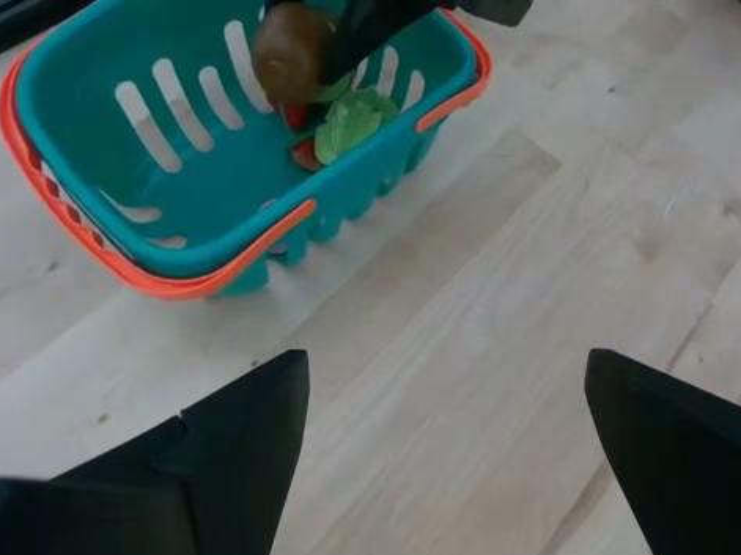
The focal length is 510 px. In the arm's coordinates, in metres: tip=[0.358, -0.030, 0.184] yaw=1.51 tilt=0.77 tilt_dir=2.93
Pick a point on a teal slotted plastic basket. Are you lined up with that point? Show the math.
Teal slotted plastic basket: pixel (134, 104)
Going straight down, the gripper lands at: (374, 458)
Error right in the image ≈ -0.153 m
Error up in the image ≈ 0.196 m
Image right, in the arm's axes = (cos(yaw), sin(yaw)) = (cos(1.51), sin(1.51)) = (0.061, 0.998)
Image up, in the arm's axes = (-sin(yaw), cos(yaw)) = (-0.998, 0.061)
Move = error right × image right + error up × image up = -0.153 × (0.061, 0.998) + 0.196 × (-0.998, 0.061) = (-0.205, -0.141) m
Goal = tip + move = (0.358, -0.030) + (-0.205, -0.141) = (0.153, -0.171) m
Length of the move = √((-0.205)² + (-0.141)²) = 0.249 m
Lined up (within 0.02 m)? 0.249 ≥ 0.02, so no
